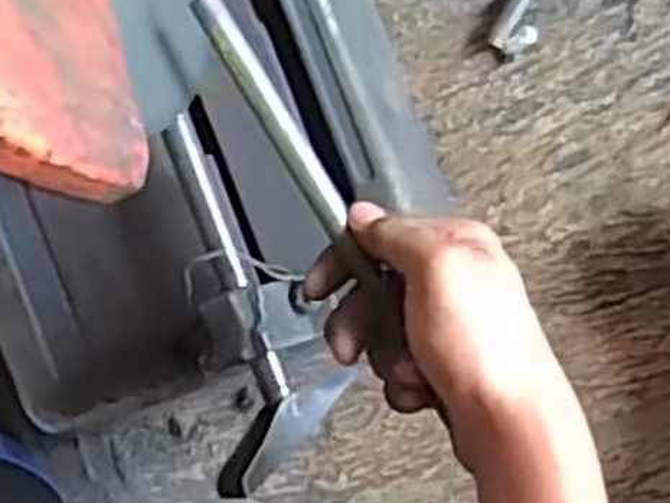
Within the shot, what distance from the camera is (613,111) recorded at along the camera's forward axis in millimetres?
584

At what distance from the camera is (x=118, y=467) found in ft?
2.248

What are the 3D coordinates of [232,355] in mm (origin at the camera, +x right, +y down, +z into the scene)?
(-47, 49, 508)

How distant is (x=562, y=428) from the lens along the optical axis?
35.9cm

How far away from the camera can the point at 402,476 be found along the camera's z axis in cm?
62.8

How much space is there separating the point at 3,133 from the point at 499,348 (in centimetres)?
17.4

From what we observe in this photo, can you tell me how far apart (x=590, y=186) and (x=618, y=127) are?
3.7cm

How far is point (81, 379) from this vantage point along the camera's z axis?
0.615m

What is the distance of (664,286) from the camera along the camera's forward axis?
0.578 m

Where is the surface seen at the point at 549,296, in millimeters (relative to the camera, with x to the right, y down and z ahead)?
(123, 26, 597)

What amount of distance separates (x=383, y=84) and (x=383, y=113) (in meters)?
0.021

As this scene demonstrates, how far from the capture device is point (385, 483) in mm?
631

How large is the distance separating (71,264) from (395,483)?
224 mm

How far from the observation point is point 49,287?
2.045 ft

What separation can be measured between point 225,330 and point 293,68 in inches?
5.83

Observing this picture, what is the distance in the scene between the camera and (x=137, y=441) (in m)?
0.682

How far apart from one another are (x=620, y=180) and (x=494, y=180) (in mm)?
72

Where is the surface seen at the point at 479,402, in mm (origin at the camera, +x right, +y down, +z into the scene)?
(50, 53, 365)
